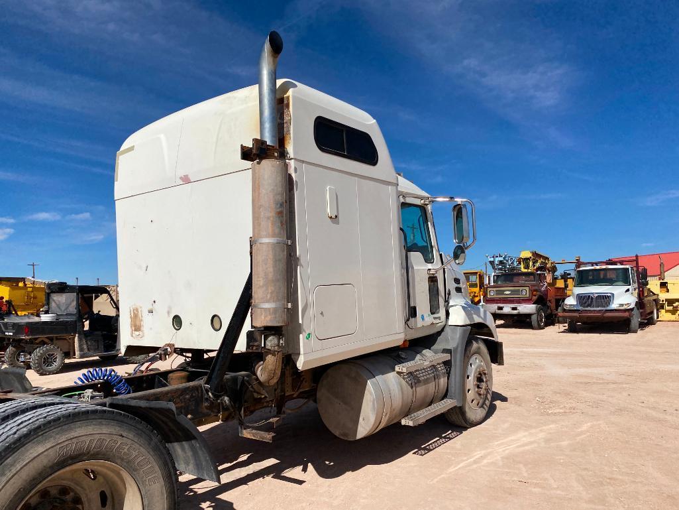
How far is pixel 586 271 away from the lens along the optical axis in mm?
19531

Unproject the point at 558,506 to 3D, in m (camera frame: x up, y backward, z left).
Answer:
(-2.04, -4.13, -1.78)

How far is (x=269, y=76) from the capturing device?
13.3 ft

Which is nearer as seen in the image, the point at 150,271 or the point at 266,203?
the point at 266,203

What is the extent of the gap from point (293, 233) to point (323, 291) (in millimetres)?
564

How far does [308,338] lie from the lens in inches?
161

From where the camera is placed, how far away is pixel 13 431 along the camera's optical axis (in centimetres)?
255

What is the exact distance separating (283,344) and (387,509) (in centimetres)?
162

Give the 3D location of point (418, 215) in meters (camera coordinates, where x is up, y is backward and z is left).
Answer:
(0.49, -6.23, -0.97)

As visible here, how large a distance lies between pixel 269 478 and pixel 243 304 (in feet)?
6.40

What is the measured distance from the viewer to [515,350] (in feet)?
45.8

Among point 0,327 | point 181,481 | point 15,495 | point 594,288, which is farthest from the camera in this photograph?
point 594,288

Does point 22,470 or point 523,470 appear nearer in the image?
point 22,470

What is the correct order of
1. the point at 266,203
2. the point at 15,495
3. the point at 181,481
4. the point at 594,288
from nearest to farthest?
the point at 15,495, the point at 266,203, the point at 181,481, the point at 594,288

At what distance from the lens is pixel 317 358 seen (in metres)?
4.18

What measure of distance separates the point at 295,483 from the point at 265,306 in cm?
197

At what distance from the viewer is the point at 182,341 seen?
4.66 metres

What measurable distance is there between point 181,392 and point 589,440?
15.1 feet

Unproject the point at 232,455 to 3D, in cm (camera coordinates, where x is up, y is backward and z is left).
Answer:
(-220, -558, 118)

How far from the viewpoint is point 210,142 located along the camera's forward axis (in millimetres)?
4574

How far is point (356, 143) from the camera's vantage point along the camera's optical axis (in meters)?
4.96

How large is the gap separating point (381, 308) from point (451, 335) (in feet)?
5.36

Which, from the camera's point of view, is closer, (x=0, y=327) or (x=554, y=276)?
(x=0, y=327)
